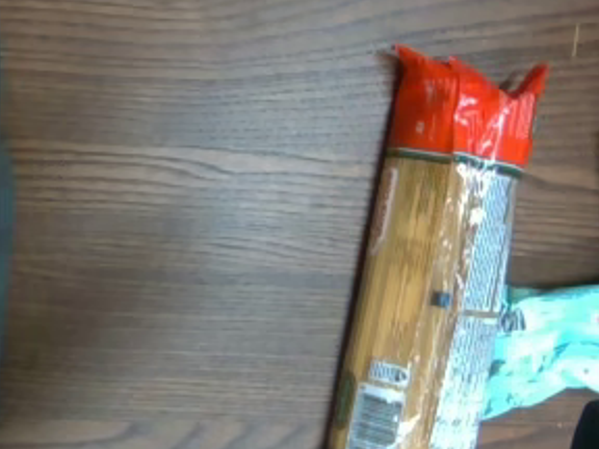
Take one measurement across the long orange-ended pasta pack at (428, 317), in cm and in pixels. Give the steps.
Real size ≈ 7.8 cm
Edges: (355, 304), (496, 330)
Size in the image = √((496 - 355)² + (330 - 304)²) = 143 px
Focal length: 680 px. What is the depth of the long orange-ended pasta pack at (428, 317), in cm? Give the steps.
Distance from the camera = focal length × real size / size in the image = 680 × 7.8 / 143 = 37.1 cm
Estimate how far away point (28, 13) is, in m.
0.389
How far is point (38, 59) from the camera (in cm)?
39.0
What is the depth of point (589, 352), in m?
0.388
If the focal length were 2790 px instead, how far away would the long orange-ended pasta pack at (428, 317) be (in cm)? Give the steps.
Distance from the camera = focal length × real size / size in the image = 2790 × 7.8 / 143 = 152.2 cm
